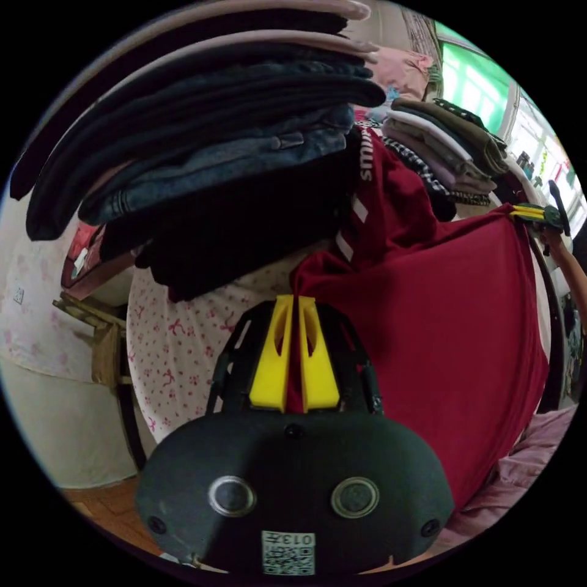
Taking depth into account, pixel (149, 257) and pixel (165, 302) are 4.4 in apart.
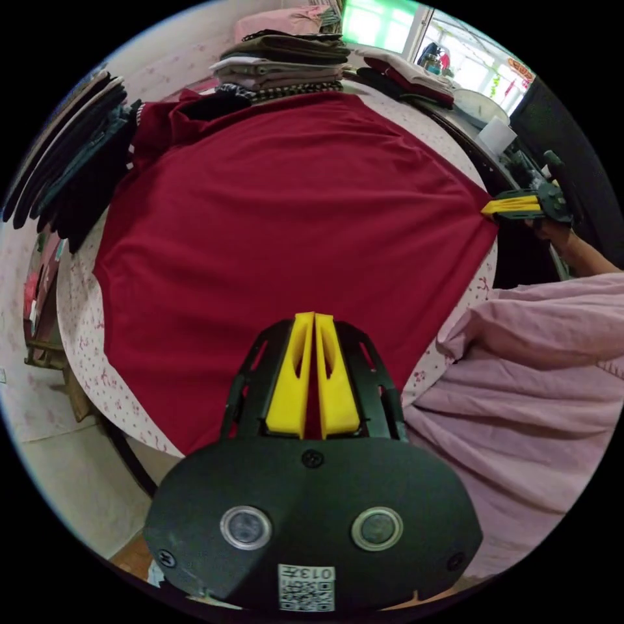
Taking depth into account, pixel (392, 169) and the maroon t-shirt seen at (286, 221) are 7.1 in apart.
